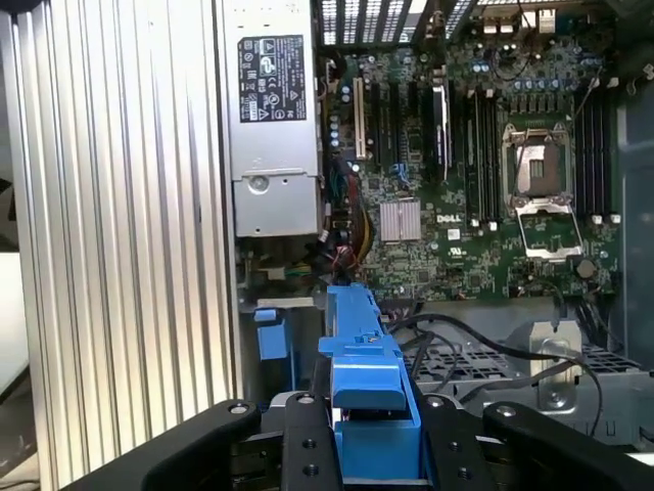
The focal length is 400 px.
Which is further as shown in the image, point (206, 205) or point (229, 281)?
point (206, 205)

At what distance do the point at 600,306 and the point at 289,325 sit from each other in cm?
37.6

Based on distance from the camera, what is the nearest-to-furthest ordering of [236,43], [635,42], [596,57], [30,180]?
[236,43], [635,42], [596,57], [30,180]

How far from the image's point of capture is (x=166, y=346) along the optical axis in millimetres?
481

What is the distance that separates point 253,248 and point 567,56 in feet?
1.327

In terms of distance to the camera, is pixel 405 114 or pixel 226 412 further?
pixel 405 114

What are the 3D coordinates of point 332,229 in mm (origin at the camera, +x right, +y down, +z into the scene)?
(4, -20, 447)

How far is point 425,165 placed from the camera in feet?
1.469

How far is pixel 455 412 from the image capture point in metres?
0.099

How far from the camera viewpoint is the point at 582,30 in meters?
0.433

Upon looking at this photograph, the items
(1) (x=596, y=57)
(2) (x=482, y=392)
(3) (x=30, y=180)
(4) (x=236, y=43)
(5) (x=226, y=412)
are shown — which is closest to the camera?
(5) (x=226, y=412)

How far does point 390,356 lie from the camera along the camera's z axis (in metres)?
0.115

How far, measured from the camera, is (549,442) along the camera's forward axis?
8.8 centimetres

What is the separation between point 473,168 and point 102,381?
1.660 feet

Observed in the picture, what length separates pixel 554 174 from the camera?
44.5 cm

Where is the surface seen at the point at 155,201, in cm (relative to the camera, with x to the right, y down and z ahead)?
(-20.7, -5.6, 47.6)

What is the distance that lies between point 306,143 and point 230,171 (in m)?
0.061

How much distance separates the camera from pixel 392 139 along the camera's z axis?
0.446 m

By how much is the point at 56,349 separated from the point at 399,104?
1.656 feet

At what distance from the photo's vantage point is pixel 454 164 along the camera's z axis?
0.448m

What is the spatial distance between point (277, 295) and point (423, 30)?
31.1 centimetres

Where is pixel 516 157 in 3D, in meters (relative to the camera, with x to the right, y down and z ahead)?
(0.209, -0.101, 0.443)

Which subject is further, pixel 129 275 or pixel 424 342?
pixel 129 275
